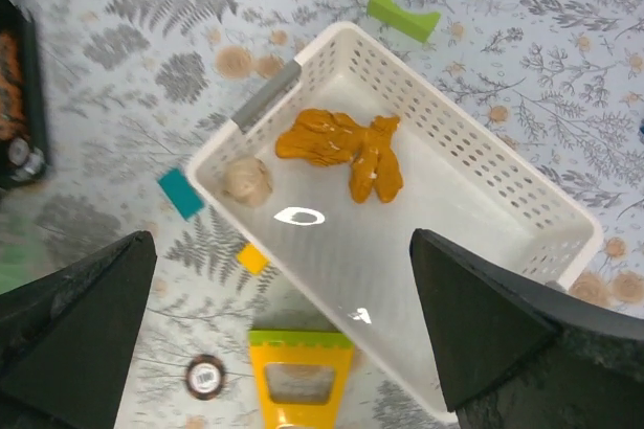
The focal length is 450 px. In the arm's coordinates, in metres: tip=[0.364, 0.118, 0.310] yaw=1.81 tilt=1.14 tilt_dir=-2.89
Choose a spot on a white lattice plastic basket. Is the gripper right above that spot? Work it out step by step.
White lattice plastic basket: pixel (474, 196)
Going straight down, the gripper lands at: (296, 278)
Error right in the image ≈ 0.180 m
Error up in the image ≈ 0.084 m
Image right, in the arm's axes = (cos(yaw), sin(yaw)) = (cos(1.81), sin(1.81)) = (-0.237, 0.972)
Image up, in the arm's axes = (-sin(yaw), cos(yaw)) = (-0.972, -0.237)
Move = error right × image right + error up × image up = 0.180 × (-0.237, 0.972) + 0.084 × (-0.972, -0.237) = (-0.124, 0.155) m
Target = tip + move = (0.364, 0.118) + (-0.124, 0.155) = (0.240, 0.273) m
Distance to move = √((-0.124)² + 0.155²) = 0.198 m
Lined up (within 0.02 m)? 0.198 ≥ 0.02, so no
